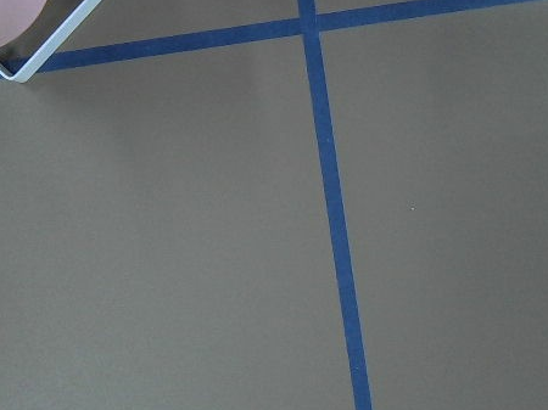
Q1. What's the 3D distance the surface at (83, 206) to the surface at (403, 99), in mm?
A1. roughly 199 mm

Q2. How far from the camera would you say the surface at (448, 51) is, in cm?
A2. Approximately 32.5 cm.

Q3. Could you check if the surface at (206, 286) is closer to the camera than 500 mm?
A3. yep

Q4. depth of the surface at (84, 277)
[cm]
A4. That's 34.3 cm.

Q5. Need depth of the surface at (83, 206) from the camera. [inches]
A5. It's about 13.4 in away.

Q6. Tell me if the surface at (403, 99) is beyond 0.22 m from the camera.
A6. yep

